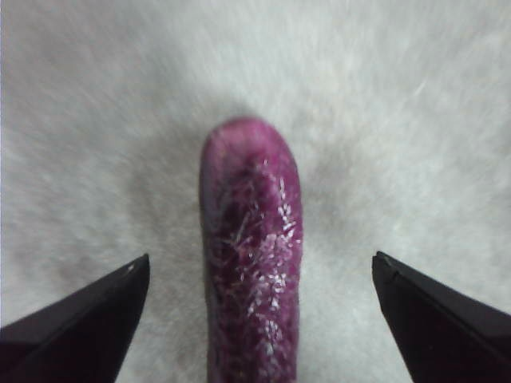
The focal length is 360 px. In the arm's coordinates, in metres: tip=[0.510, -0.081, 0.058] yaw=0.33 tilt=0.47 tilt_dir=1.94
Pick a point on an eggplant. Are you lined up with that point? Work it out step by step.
Eggplant: at (251, 255)
Going straight down, the gripper lands at: (261, 263)
Gap right in the image ≈ -0.003 m
Gap up in the image ≈ 0.003 m
Image right, in the arm's axes = (cos(yaw), sin(yaw)) = (cos(0.33), sin(0.33)) = (0.946, 0.324)
Image up, in the arm's axes = (-sin(yaw), cos(yaw)) = (-0.324, 0.946)
Move = gap right × image right + gap up × image up = -0.003 × (0.946, 0.324) + 0.003 × (-0.324, 0.946) = (-0.004, 0.002) m
Goal = tip + move = (0.510, -0.081) + (-0.004, 0.002) = (0.506, -0.079) m
Distance to move = √((-0.004)² + 0.002²) = 0.004 m
Lined up (within 0.02 m)? 0.004 < 0.02, so yes
